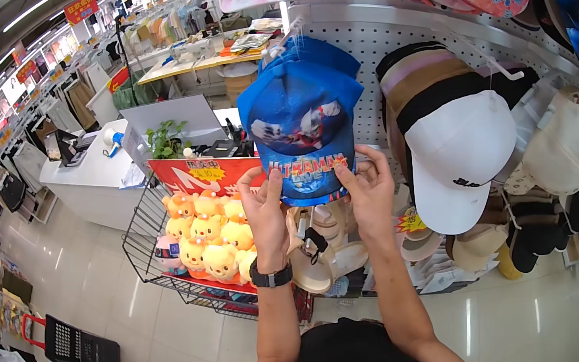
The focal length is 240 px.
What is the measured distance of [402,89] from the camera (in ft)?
1.101

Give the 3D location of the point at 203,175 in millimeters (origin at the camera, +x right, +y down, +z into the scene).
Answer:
(-312, -22, 848)

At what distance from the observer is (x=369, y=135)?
2.015 ft

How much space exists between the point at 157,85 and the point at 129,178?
2.200m

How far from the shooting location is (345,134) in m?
0.353

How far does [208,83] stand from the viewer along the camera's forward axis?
8.786 ft

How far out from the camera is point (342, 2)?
1.148 ft

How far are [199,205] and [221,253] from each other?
24.9cm

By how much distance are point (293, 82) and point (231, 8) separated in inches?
4.42

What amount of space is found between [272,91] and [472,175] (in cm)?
27.4

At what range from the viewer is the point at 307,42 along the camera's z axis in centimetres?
38.6

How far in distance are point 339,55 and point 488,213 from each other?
51.0cm

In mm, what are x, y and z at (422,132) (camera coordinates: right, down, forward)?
(171, -65, 278)

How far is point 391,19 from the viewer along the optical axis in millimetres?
326

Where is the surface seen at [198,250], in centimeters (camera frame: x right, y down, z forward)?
(-33.4, 25.2, 82.2)

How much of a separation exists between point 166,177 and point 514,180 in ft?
3.679

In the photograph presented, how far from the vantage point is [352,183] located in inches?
13.98

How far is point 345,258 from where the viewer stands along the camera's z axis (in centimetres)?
54.0
